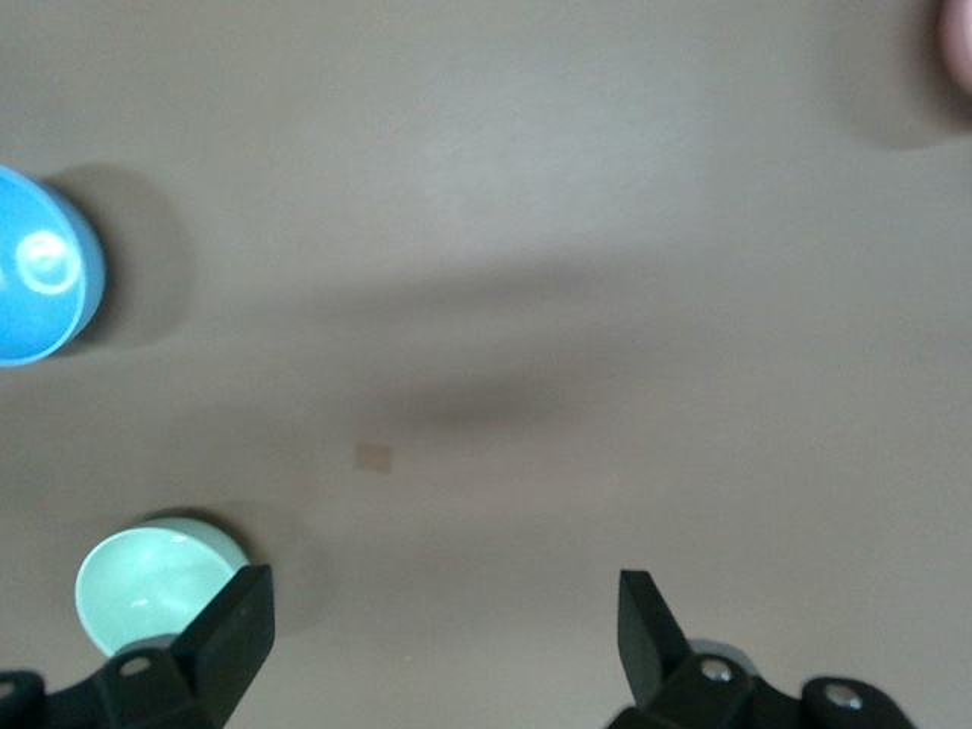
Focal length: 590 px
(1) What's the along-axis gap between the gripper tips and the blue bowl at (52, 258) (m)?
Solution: Roughly 0.284 metres.
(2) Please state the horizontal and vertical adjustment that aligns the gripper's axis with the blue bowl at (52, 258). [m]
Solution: Approximately 0.310 metres left and 0.108 metres up.
